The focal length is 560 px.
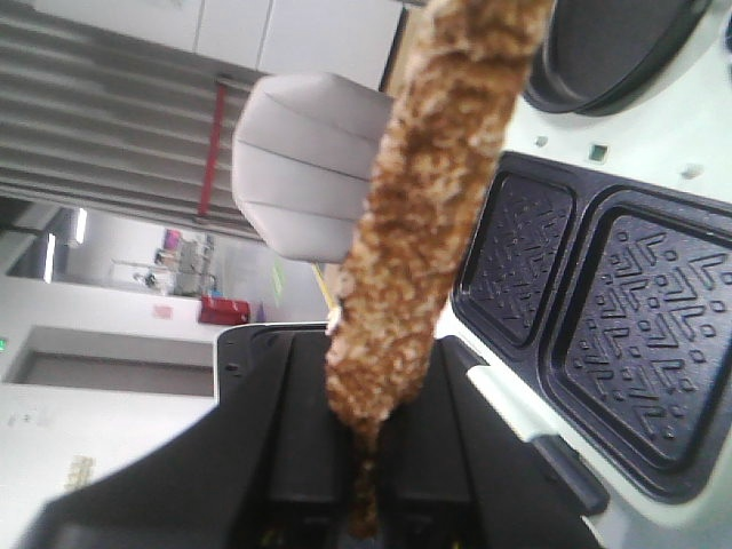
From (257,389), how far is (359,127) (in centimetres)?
137.5

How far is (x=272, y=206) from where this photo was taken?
4.692ft

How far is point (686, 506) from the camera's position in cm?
24.5

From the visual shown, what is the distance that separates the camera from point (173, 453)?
0.072 meters

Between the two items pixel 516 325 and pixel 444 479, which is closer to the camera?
pixel 444 479

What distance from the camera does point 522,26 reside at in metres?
0.070

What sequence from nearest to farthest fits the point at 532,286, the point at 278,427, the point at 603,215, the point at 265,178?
the point at 278,427, the point at 603,215, the point at 532,286, the point at 265,178

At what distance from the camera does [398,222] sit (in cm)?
7.8

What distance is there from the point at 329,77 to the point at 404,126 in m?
1.296

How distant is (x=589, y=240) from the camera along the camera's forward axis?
0.329 meters

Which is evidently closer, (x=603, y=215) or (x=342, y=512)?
(x=342, y=512)

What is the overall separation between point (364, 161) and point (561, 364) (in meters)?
1.197

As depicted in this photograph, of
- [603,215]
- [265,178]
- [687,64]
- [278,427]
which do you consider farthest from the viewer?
[265,178]

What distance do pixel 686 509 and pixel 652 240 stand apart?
0.125 meters

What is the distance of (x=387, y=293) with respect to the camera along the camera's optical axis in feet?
0.265

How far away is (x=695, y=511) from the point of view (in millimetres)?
244

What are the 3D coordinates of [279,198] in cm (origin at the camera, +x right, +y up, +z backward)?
(-22.4, 13.0, -143.4)

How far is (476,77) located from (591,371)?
0.278 m

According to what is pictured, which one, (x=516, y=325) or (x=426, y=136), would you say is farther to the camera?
(x=516, y=325)

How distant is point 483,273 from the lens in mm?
434

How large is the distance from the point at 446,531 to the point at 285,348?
0.044 meters

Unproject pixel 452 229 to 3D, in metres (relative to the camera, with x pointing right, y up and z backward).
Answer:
(0.012, 0.003, -0.079)

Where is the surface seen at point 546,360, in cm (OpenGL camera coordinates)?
(10.9, -6.8, -34.3)
